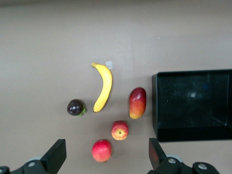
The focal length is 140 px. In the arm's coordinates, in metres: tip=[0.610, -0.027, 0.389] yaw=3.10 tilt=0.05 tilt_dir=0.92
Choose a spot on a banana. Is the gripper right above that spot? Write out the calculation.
Banana: at (104, 87)
Going straight down, the gripper lands at: (117, 91)
Offset right in the picture ≈ -0.048 m
Offset up in the picture ≈ 0.023 m
Picture right, in the arm's axes = (cos(yaw), sin(yaw)) = (cos(3.10), sin(3.10)) = (-0.999, 0.042)
Picture up, in the arm's axes = (-sin(yaw), cos(yaw)) = (-0.042, -0.999)
Move = offset right × picture right + offset up × picture up = -0.048 × (-0.999, 0.042) + 0.023 × (-0.042, -0.999) = (0.047, -0.025) m
New position = tip + move = (0.610, -0.027) + (0.047, -0.025) = (0.657, -0.052) m
Distance to move = √(0.047² + (-0.025)²) = 0.053 m
Lined up (within 0.02 m)? 0.053 ≥ 0.02, so no
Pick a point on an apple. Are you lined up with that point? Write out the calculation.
Apple: at (119, 130)
Going straight down, the gripper lands at: (117, 91)
Offset right in the picture ≈ 0.008 m
Offset up in the picture ≈ -0.135 m
Picture right, in the arm's axes = (cos(yaw), sin(yaw)) = (cos(3.10), sin(3.10)) = (-0.999, 0.042)
Picture up, in the arm's axes = (-sin(yaw), cos(yaw)) = (-0.042, -0.999)
Move = offset right × picture right + offset up × picture up = 0.008 × (-0.999, 0.042) + (-0.135) × (-0.042, -0.999) = (-0.002, 0.135) m
New position = tip + move = (0.610, -0.027) + (-0.002, 0.135) = (0.608, 0.108) m
Distance to move = √((-0.002)² + 0.135²) = 0.135 m
Lined up (within 0.02 m)? 0.135 ≥ 0.02, so no
